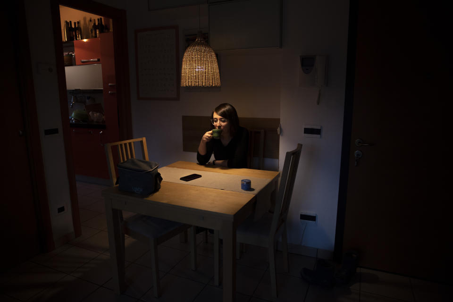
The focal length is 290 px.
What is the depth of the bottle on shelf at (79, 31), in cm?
418.4
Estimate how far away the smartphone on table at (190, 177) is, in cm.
205.8
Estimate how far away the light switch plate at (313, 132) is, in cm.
225.2
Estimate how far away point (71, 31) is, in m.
4.219
